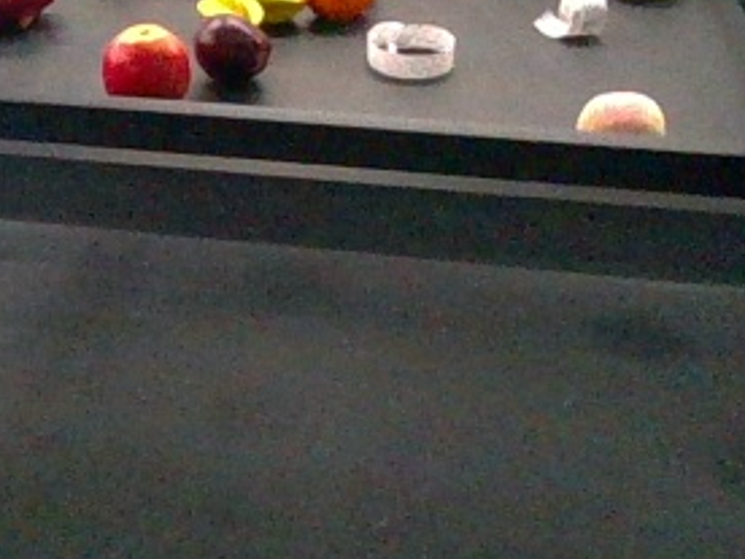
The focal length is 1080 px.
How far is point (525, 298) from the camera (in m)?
0.848
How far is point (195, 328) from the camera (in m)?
0.824
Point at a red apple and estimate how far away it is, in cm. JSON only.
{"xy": [147, 66], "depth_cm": 112.5}
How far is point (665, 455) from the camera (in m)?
0.702
